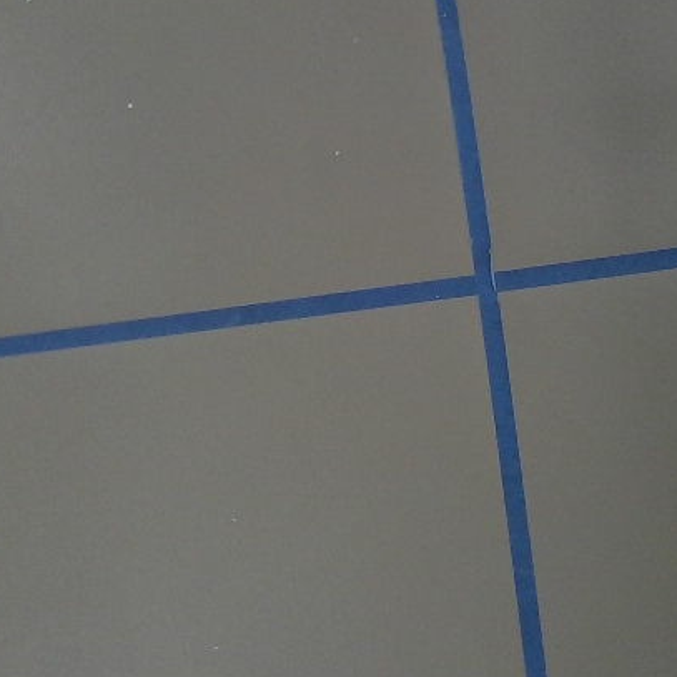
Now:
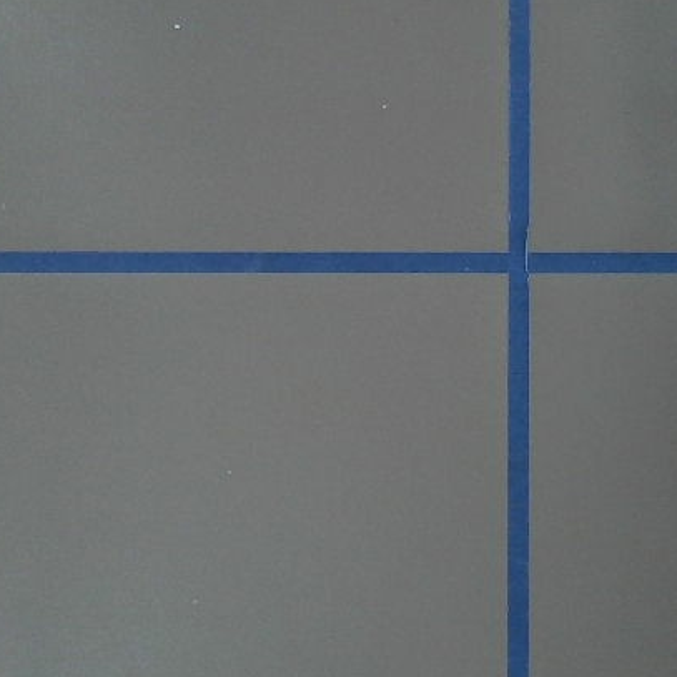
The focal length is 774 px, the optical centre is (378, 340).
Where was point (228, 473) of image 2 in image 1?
[234, 522]
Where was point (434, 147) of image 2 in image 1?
[390, 183]
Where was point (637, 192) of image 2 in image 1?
[591, 200]
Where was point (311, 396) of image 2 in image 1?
[304, 438]
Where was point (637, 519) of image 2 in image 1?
[635, 517]
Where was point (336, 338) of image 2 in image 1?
[320, 379]
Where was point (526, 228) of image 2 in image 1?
[489, 249]
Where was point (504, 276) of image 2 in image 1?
[474, 299]
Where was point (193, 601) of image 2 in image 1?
[217, 650]
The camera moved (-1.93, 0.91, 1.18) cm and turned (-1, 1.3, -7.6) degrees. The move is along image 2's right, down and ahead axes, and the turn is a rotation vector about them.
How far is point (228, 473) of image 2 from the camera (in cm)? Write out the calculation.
In image 1: (234, 522)
Lens distortion: small
Corrected for the turn = (234, 522) rotated by (1, -1.3, 7.6) degrees = (194, 487)
Parallax in x = 194 − 228 = -34 px
Pixels from centre = 194 − 378 = -184 px
Depth = (focal length × move right − pixels from centre × move ahead) ÷ parallax = (774 × (-1.93) − (-184) × 1.18) ÷ (-34) = (-1493.82 − (-217.12)) ÷ (-34) = -1276.7 ÷ (-34) = 37.6 cm
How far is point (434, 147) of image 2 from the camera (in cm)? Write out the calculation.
In image 1: (390, 183)
Lens distortion: small
Corrected for the turn = (390, 183) rotated by (1, -1.3, 7.6) degrees = (394, 171)
Parallax in x = 394 − 434 = -40 px
Pixels from centre = 394 − 378 = 16 px
Depth = (focal length × move right − pixels from centre × move ahead) ÷ parallax = (774 × (-1.93) − 16 × 1.18) ÷ (-40) = (-1493.82 − 18.88) ÷ (-40) = -1512.7 ÷ (-40) = 37.8 cm
